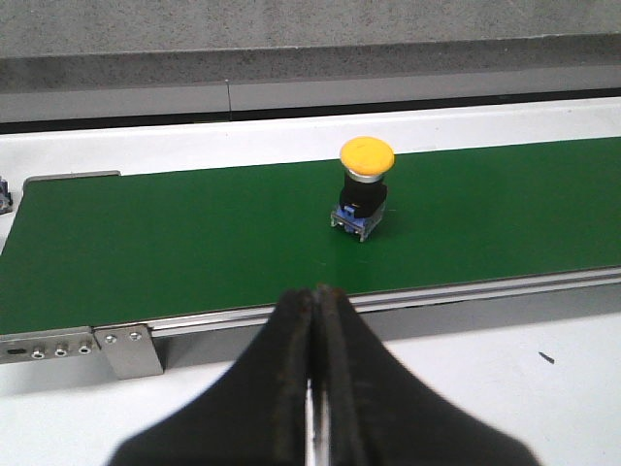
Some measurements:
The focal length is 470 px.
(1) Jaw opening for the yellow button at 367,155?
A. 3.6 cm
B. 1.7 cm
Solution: A.
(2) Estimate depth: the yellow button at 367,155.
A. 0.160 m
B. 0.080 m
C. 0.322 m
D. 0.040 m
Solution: C.
